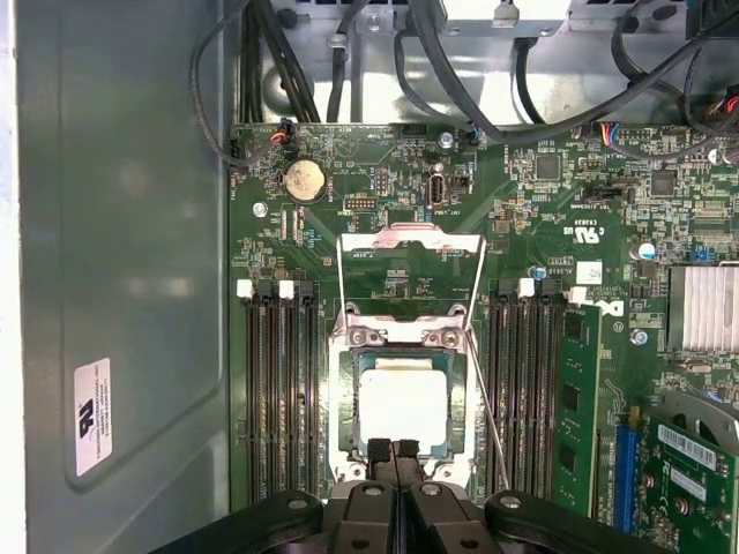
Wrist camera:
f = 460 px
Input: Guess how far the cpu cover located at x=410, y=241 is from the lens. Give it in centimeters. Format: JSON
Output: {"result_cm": 23.5}
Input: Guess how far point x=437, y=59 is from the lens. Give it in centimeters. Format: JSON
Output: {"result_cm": 17.2}
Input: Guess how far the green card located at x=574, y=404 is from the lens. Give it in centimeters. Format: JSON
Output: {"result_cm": 21.4}
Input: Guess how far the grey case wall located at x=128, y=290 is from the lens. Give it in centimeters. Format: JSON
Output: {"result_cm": 14.8}
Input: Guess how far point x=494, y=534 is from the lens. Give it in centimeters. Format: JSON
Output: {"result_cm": 10.4}
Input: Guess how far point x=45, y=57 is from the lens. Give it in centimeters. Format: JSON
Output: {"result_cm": 11.0}
